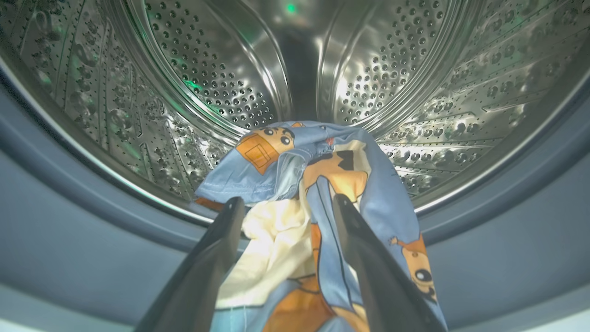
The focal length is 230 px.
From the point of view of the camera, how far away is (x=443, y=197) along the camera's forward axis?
15.2cm

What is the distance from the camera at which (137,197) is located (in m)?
0.138

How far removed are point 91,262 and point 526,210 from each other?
0.215m

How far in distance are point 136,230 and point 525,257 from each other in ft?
0.668

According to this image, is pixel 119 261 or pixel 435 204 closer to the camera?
pixel 119 261

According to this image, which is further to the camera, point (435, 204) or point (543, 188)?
point (435, 204)

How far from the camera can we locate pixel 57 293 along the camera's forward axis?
0.081 m

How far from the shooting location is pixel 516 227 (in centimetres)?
11.3

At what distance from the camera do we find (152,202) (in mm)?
144

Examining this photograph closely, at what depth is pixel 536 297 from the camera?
93 mm

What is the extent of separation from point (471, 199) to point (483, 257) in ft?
0.116

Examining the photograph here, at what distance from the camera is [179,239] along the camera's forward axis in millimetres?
142

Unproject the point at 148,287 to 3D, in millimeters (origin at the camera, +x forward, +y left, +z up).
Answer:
(107, 73, -63)

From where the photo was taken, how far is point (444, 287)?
120mm

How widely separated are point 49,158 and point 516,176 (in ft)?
0.818

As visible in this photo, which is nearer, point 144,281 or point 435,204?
point 144,281

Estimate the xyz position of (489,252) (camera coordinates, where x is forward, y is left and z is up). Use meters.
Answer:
(0.117, -0.103, -0.049)
